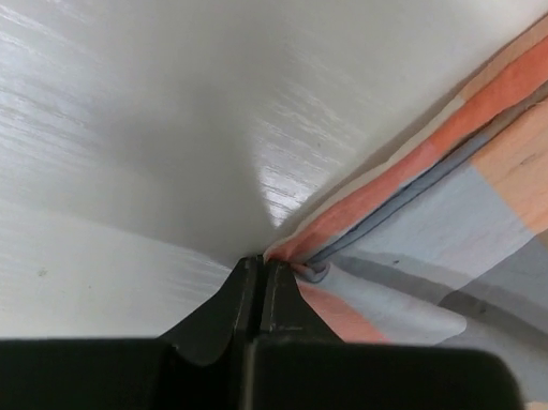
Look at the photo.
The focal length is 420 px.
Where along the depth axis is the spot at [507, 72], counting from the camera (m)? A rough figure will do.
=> Depth: 0.12 m.
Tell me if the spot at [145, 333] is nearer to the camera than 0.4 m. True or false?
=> True
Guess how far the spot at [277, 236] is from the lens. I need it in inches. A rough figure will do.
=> Its depth is about 6 in.
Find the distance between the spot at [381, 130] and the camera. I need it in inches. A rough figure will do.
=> Approximately 5 in.
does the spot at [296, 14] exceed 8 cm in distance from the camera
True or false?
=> True
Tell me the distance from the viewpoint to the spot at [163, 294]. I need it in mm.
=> 150 mm from the camera.
